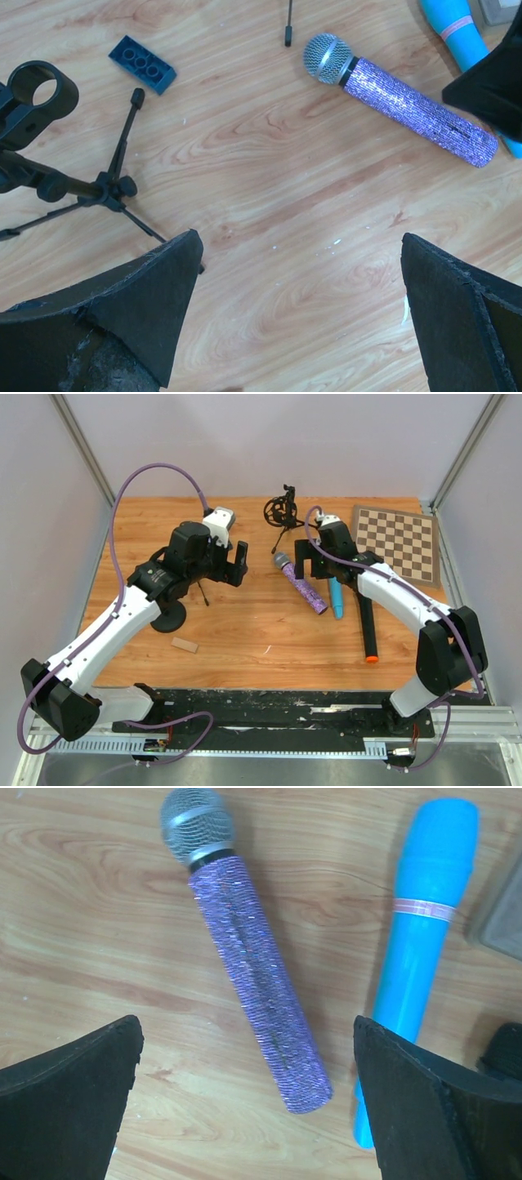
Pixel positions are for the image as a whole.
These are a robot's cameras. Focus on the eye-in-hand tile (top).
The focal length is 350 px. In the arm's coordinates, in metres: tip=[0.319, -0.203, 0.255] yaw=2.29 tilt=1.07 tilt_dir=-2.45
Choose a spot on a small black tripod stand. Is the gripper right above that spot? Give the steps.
Small black tripod stand: at (24, 107)
Going straight down, the gripper lands at: (288, 254)
Gap right in the image ≈ -0.153 m
Gap up in the image ≈ 0.074 m
Image right, in the arm's axes = (cos(yaw), sin(yaw)) = (cos(2.29), sin(2.29)) = (-0.659, 0.752)
Image up, in the arm's axes = (-sin(yaw), cos(yaw)) = (-0.752, -0.659)
Move = gap right · image right + gap up · image up = -0.153 · (-0.659, 0.752) + 0.074 · (-0.752, -0.659) = (0.045, -0.164) m
Goal = tip + move = (0.319, -0.203) + (0.045, -0.164) = (0.364, -0.367) m
Distance to move = √(0.045² + (-0.164)²) = 0.170 m
Lined up (within 0.02 m)? 0.170 ≥ 0.02, so no
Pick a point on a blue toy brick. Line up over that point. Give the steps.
Blue toy brick: at (143, 62)
Going straight down, the gripper lands at: (288, 254)
Gap right in the image ≈ -0.165 m
Gap up in the image ≈ 0.209 m
Image right, in the arm's axes = (cos(yaw), sin(yaw)) = (cos(2.29), sin(2.29)) = (-0.659, 0.752)
Image up, in the arm's axes = (-sin(yaw), cos(yaw)) = (-0.752, -0.659)
Move = gap right · image right + gap up · image up = -0.165 · (-0.659, 0.752) + 0.209 · (-0.752, -0.659) = (-0.048, -0.262) m
Goal = tip + move = (0.319, -0.203) + (-0.048, -0.262) = (0.271, -0.465) m
Distance to move = √((-0.048)² + (-0.262)²) = 0.266 m
Already lined up (within 0.02 m)? 0.266 ≥ 0.02, so no
